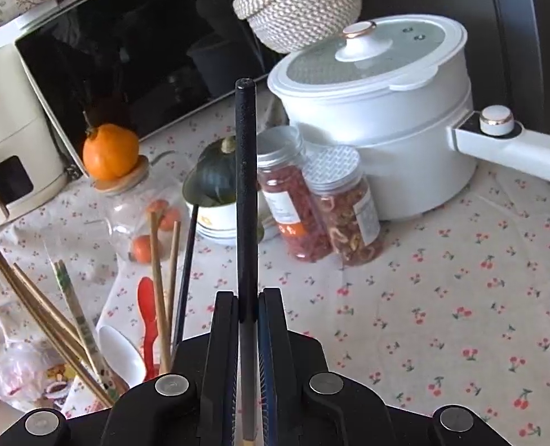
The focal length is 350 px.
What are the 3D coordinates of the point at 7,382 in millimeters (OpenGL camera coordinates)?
(-491, -313, -625)

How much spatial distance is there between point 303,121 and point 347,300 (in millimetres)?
192

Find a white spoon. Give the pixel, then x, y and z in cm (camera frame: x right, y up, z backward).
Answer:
(122, 345), at (-17.9, -15.0, -46.2)

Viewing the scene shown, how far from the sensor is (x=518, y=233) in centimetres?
39.6

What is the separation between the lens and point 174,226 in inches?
23.50

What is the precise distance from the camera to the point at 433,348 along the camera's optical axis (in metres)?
0.34

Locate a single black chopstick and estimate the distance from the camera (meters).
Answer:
(246, 176), 0.125 meters

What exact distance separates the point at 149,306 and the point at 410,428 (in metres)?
0.24

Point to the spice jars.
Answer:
(325,199)

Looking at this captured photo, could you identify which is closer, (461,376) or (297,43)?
(461,376)

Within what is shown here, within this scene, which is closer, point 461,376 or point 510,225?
point 461,376

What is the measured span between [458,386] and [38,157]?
71.5cm

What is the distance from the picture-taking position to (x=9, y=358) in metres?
0.65

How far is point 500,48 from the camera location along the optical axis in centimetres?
53.2

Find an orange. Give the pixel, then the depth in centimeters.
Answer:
[111,148], 50.6 centimeters

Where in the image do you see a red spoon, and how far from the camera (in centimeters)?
(147,317), 28.9 centimeters

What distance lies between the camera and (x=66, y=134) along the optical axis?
58.6cm

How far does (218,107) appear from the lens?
0.72 metres

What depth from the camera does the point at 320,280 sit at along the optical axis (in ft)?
1.50

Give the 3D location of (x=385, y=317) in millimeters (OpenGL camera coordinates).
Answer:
(107, -93, -391)

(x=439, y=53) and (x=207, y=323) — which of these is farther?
(x=207, y=323)

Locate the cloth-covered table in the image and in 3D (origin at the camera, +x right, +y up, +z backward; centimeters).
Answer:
(500, 317), at (20.6, -8.9, -33.7)

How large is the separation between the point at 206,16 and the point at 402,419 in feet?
2.14
